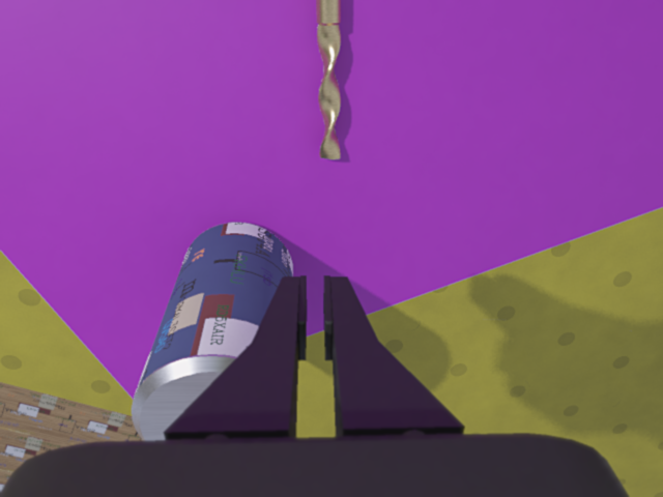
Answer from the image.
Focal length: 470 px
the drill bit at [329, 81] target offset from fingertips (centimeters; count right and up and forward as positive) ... [1, 5, 11]
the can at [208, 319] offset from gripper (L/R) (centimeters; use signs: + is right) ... -4
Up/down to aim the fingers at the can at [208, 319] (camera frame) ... down
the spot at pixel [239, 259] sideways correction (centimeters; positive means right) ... -4
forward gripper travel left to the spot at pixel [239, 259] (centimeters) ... 8
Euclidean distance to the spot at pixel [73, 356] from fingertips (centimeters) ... 24
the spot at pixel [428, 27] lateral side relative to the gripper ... right
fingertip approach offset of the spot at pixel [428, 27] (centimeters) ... 13
